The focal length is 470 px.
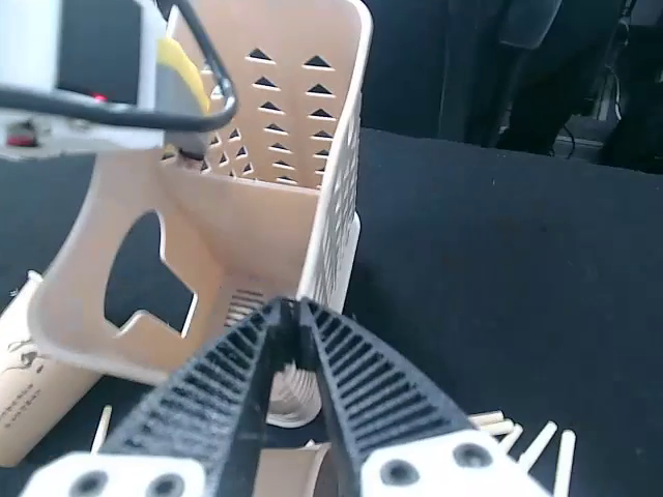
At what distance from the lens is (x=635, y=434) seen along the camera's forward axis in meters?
0.237

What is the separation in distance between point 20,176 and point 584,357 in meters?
0.474

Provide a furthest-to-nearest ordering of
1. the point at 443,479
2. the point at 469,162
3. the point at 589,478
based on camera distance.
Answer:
the point at 469,162, the point at 589,478, the point at 443,479

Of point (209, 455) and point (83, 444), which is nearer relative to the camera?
point (209, 455)

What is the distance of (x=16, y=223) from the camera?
39.7cm

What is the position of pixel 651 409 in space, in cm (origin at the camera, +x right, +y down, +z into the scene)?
(16.8, 8.7, 24.3)

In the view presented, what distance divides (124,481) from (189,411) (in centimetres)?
1.9

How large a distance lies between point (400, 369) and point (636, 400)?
216 mm

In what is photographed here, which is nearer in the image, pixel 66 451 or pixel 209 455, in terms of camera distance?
pixel 209 455

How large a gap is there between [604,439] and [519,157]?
0.693ft

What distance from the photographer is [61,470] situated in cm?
7.3

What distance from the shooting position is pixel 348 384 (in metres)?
0.097

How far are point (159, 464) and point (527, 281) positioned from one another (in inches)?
10.69

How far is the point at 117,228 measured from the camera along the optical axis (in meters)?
0.200

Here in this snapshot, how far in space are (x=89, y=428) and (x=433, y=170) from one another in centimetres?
29.3

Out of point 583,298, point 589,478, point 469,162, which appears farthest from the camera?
point 469,162

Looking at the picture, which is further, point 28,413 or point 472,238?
point 472,238

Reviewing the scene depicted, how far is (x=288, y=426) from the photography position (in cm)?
25.8

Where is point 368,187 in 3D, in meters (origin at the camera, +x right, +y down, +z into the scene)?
(0.033, -0.042, 0.368)

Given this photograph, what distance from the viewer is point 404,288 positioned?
1.006 ft

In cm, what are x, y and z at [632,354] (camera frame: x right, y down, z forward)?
(17.0, 6.3, 26.2)

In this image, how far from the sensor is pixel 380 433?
85 millimetres

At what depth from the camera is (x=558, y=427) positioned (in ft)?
0.800
